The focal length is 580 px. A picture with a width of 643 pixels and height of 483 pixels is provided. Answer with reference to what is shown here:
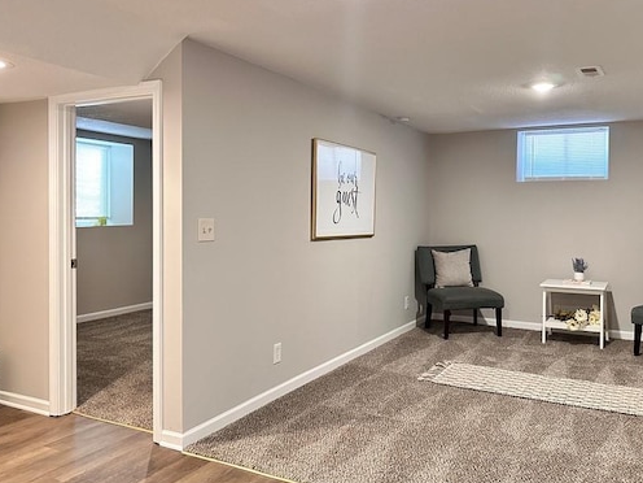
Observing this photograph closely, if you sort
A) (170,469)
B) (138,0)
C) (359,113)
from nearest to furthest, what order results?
1. (138,0)
2. (170,469)
3. (359,113)

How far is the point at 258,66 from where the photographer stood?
11.3 ft

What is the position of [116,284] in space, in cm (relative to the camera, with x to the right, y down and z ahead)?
(-228, 48, 664)

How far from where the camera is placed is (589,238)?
555 cm

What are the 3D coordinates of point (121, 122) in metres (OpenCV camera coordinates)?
(-1.85, -1.10, 5.45)

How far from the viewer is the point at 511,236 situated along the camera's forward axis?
5913mm

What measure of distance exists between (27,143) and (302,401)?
2.31 m

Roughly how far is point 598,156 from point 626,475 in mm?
3684

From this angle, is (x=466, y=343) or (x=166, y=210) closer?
(x=166, y=210)

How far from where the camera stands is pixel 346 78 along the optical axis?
146 inches

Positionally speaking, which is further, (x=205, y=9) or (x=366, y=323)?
(x=366, y=323)

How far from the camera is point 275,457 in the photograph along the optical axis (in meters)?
2.91

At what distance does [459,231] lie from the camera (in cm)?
618

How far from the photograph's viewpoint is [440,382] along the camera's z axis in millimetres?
4100

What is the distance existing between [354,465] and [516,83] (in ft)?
8.48

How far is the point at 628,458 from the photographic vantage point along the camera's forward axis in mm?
2828

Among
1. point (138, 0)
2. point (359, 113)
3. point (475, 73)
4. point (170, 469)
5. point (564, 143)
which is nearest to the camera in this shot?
point (138, 0)

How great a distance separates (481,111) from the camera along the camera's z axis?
4785mm

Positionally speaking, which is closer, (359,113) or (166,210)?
(166,210)

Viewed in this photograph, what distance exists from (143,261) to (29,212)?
3365 millimetres

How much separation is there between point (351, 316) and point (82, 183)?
11.4ft

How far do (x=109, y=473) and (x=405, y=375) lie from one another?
2.16 m

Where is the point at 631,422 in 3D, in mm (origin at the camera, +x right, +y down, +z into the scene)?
(1797, 1046, 3296)
